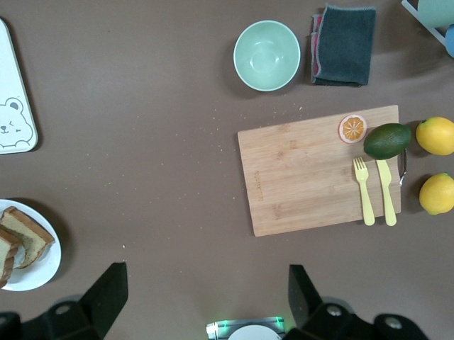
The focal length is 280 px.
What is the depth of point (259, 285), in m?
0.66
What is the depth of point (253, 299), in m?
0.67
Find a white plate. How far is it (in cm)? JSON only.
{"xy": [30, 278], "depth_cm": 63.8}
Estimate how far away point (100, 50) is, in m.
0.54
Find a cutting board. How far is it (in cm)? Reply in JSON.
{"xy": [303, 187], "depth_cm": 59.2}
